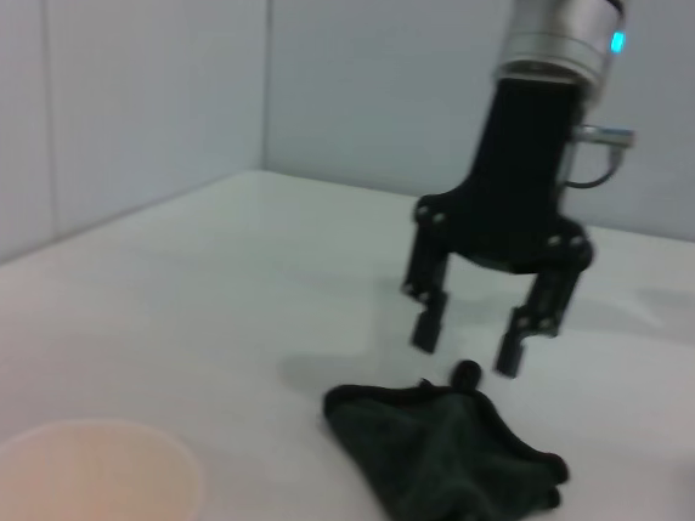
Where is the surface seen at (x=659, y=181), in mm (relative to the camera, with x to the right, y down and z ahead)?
(345, -88, 827)

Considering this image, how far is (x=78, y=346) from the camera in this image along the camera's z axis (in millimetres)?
477

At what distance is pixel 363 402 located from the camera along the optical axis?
1.388ft

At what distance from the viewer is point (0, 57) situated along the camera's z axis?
0.548 meters

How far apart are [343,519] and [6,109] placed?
0.409 meters

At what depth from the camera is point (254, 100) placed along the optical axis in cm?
93.6

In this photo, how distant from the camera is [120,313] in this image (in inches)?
20.78

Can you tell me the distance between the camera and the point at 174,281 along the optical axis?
592 mm

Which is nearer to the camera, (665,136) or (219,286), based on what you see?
(219,286)

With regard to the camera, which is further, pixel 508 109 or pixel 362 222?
pixel 362 222

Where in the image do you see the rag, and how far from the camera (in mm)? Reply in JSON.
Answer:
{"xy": [451, 464], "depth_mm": 371}

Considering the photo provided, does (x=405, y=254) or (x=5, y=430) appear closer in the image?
(x=5, y=430)

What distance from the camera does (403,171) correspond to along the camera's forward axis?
3.045 feet

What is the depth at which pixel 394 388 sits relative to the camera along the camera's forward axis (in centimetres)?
44.3

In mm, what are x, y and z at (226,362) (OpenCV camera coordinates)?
(-78, 66, 476)

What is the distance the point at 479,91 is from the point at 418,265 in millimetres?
512

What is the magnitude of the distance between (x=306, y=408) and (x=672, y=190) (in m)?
0.571

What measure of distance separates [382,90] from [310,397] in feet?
1.800
